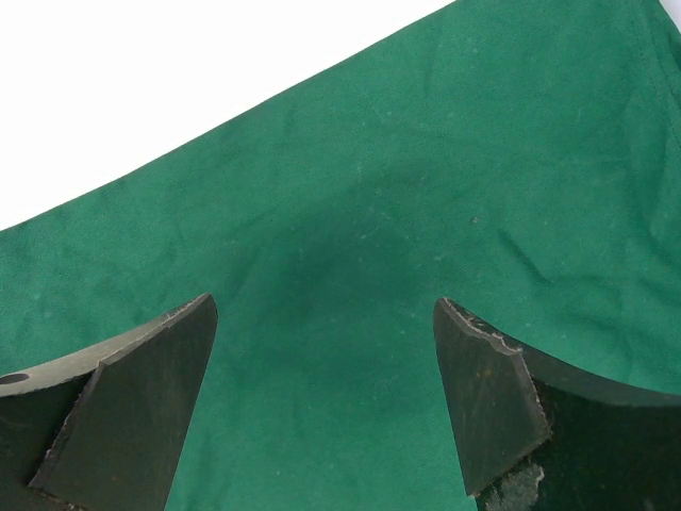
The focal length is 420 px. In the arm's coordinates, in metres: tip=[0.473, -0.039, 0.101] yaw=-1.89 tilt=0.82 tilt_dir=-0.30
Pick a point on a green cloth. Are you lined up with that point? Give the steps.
Green cloth: at (485, 162)
Going straight down, the gripper lands at: (332, 282)
Offset right in the picture: about 0.081 m
Offset up in the picture: about 0.065 m
Picture right, in the arm's axes = (cos(yaw), sin(yaw)) = (cos(-1.89), sin(-1.89)) = (-0.314, -0.949)
Picture up, in the arm's axes = (-sin(yaw), cos(yaw)) = (0.949, -0.314)
Move = offset right * picture right + offset up * picture up = 0.081 * (-0.314, -0.949) + 0.065 * (0.949, -0.314) = (0.036, -0.097) m
Goal = tip + move = (0.473, -0.039) + (0.036, -0.097) = (0.509, -0.136) m
Distance to move = sqrt(0.036^2 + (-0.097)^2) = 0.103 m
Lined up (within 0.02 m)? 0.103 >= 0.02, so no
